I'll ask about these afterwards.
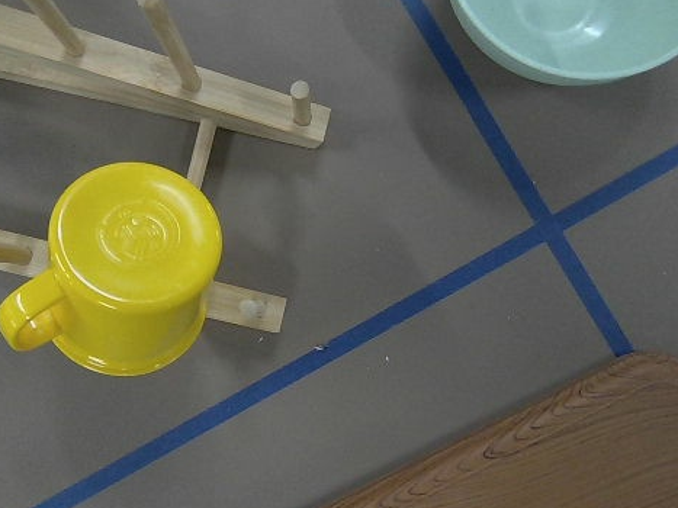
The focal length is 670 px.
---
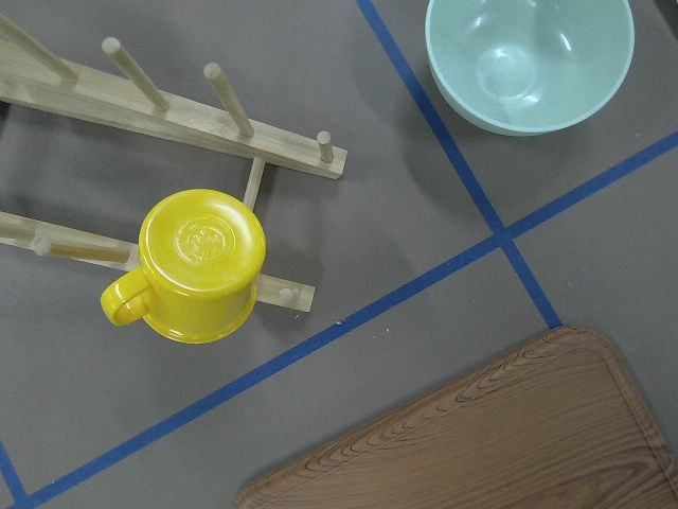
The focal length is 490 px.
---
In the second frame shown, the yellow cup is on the left.
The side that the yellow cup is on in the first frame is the left.
